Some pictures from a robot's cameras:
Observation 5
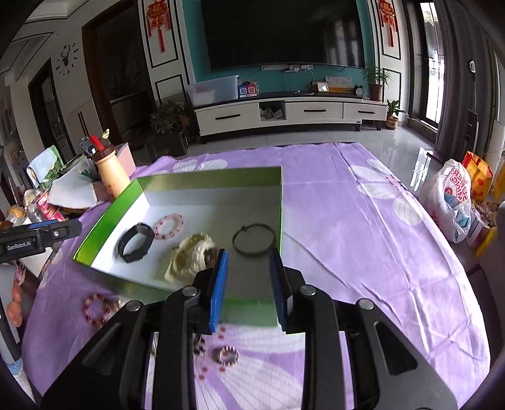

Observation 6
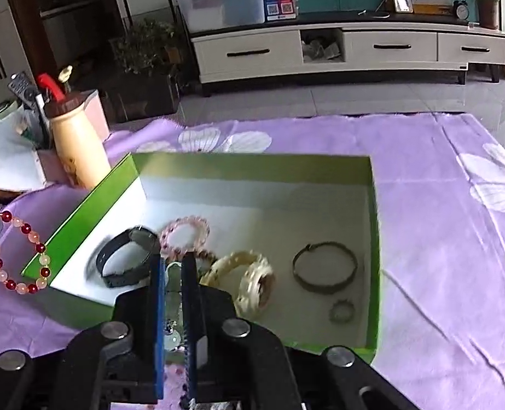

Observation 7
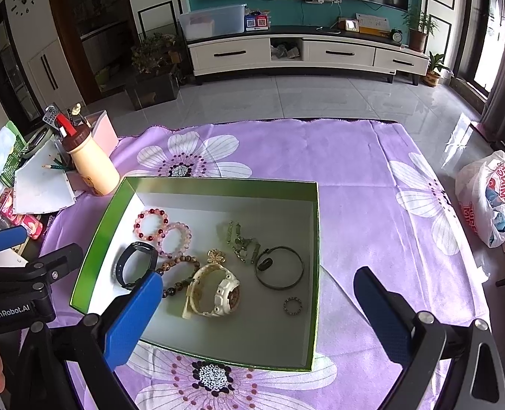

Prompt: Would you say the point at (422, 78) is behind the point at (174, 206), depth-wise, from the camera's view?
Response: Yes.

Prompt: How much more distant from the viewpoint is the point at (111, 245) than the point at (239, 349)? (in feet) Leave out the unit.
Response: 0.2

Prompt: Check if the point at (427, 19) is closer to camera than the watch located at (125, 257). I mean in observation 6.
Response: No.

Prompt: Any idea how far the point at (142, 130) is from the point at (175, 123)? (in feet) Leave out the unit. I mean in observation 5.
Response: 5.7

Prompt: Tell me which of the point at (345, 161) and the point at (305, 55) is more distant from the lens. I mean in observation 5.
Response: point at (305, 55)

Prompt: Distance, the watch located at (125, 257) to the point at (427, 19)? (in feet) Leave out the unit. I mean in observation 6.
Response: 6.6

